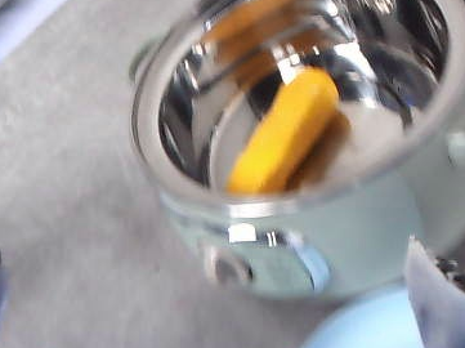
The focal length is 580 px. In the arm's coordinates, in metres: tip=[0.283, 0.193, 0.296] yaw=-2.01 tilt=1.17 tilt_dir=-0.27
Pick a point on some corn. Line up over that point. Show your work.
Corn: pixel (284, 133)
Where the gripper would land: below the image
Offset right in the image ≈ -0.014 m
Offset up in the image ≈ 0.225 m
Image right, in the arm's axes = (cos(yaw), sin(yaw)) = (cos(-2.01), sin(-2.01)) = (-0.425, -0.905)
Image up, in the arm's axes = (-sin(yaw), cos(yaw)) = (0.905, -0.425)
Move = offset right × image right + offset up × image up = -0.014 × (-0.425, -0.905) + 0.225 × (0.905, -0.425) = (0.210, -0.083) m
New position = tip + move = (0.283, 0.193) + (0.210, -0.083) = (0.493, 0.110) m
Length of the move = √(0.210² + (-0.083)²) = 0.226 m
Lined up before the move (within 0.02 m)? 0.226 ≥ 0.02, so no
